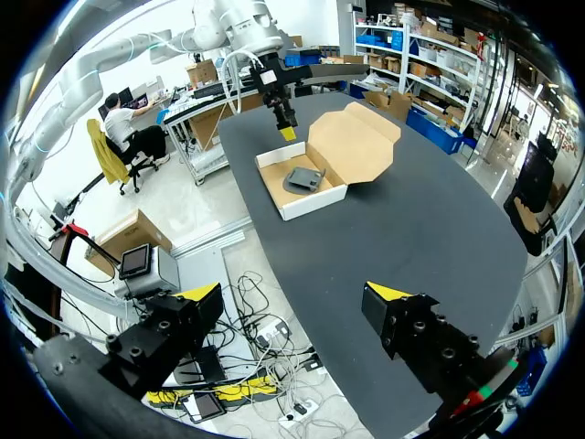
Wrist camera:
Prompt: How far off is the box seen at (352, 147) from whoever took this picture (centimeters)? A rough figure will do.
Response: roughly 41 cm

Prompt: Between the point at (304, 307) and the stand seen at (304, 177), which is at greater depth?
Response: the stand seen at (304, 177)

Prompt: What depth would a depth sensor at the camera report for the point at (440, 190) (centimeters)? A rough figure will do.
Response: roughly 41 cm

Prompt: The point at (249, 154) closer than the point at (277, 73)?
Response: no

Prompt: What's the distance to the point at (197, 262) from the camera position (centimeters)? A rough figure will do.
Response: roughly 109 cm

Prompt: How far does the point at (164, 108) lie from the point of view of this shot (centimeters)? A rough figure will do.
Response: roughly 180 cm

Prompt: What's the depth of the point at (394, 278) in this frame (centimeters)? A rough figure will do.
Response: roughly 30 cm

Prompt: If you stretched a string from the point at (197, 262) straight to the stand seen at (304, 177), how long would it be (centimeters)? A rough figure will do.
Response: roughly 98 cm

